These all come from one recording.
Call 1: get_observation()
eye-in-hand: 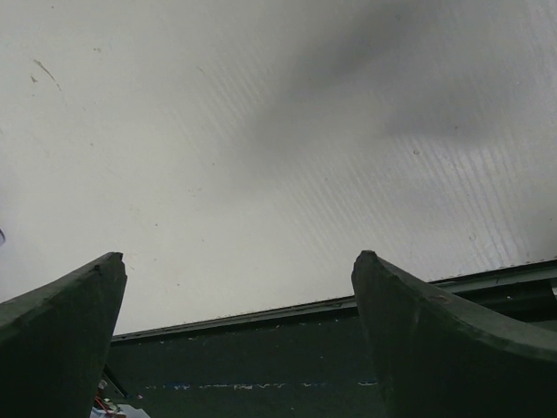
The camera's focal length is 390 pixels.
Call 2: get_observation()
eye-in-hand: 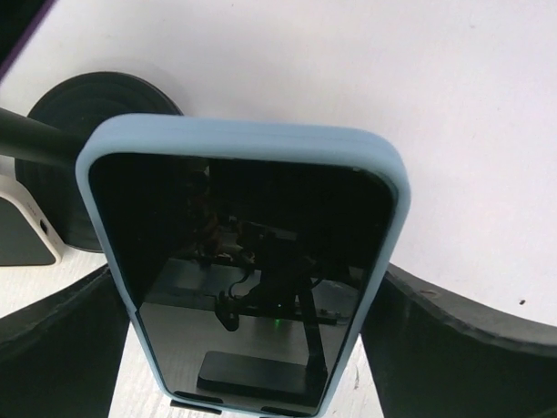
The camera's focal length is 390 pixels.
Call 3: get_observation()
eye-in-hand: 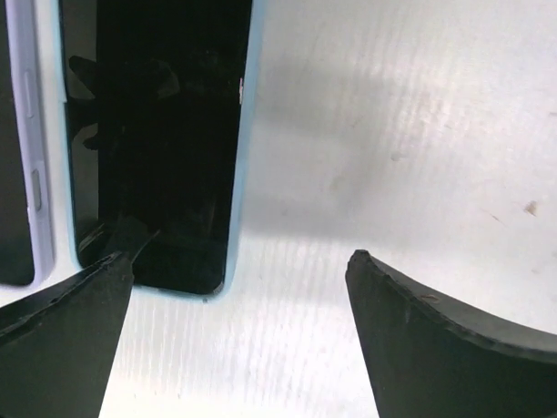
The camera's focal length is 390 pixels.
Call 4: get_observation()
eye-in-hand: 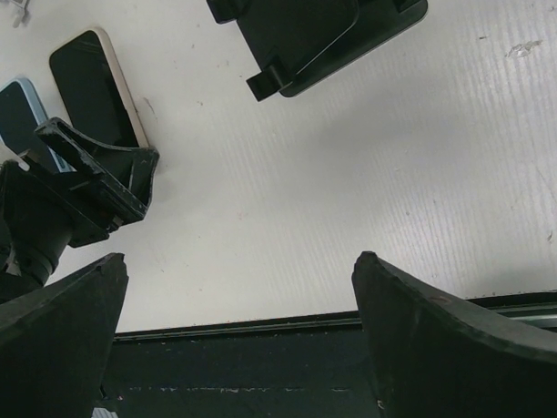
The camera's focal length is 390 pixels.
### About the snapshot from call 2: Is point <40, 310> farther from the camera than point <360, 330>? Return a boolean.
false

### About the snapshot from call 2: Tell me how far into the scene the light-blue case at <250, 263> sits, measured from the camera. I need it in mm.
107 mm

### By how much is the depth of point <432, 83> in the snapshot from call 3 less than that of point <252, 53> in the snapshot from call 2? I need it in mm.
92 mm

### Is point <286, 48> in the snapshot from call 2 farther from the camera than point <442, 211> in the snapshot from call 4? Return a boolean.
false

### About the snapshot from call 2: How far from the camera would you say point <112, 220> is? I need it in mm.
95 mm

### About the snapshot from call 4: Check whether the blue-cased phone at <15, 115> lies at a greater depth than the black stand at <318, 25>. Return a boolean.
true

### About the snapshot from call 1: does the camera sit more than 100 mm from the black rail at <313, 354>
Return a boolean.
true

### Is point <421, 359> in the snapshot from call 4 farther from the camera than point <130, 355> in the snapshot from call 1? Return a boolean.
false

